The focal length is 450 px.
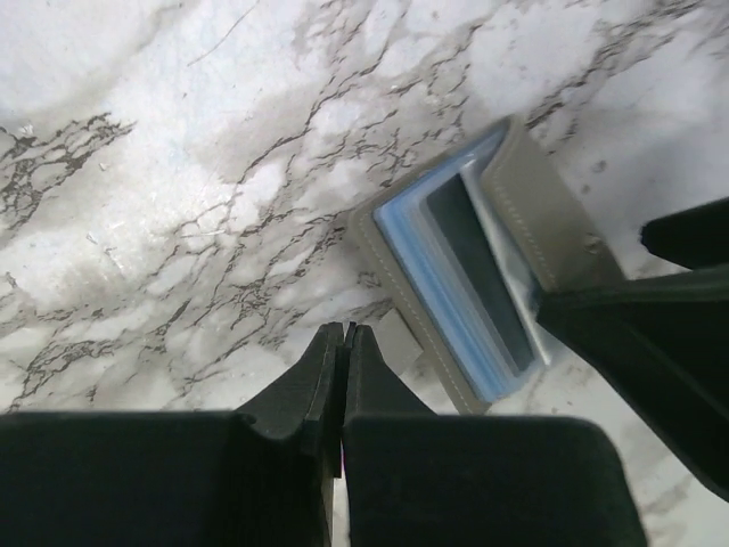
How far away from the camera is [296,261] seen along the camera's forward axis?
0.196 metres

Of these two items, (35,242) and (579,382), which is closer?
(35,242)

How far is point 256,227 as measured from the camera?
19.1 cm

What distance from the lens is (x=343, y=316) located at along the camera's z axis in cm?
20.5

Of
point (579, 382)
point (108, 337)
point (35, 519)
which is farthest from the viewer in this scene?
point (579, 382)

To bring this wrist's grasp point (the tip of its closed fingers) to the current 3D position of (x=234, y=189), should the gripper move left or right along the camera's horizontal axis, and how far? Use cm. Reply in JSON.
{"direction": "left", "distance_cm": 4.9}

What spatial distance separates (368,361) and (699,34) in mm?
231

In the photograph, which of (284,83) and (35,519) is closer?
(35,519)

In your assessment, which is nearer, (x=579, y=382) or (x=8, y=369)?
(x=8, y=369)

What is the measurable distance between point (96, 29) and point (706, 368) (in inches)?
9.29

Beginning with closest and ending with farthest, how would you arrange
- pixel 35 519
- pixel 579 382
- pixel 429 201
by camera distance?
pixel 35 519, pixel 429 201, pixel 579 382

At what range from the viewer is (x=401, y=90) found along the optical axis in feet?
0.626

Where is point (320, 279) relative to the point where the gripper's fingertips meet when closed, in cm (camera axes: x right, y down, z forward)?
(-1.5, -1.8, 5.1)

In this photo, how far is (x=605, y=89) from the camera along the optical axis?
206mm

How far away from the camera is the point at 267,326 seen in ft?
0.654

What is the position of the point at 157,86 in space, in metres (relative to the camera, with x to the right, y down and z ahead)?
(-0.083, -0.076, 0.175)

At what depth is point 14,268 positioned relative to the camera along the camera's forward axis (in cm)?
17.7

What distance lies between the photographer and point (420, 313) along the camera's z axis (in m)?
0.175

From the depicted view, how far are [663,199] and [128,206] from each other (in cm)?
25.0

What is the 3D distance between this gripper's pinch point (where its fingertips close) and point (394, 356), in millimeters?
43

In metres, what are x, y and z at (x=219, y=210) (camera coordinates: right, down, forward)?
(-0.063, -0.029, 0.187)

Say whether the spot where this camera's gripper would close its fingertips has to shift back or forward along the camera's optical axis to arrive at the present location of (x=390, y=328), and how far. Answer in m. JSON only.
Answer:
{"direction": "forward", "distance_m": 0.036}

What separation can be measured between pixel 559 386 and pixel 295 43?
8.11 inches

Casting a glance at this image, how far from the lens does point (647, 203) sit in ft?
0.724

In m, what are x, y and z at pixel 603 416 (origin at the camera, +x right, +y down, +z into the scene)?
(0.127, 0.074, 0.240)

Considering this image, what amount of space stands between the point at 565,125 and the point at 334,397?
18.0 cm

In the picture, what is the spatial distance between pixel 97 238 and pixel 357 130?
116mm
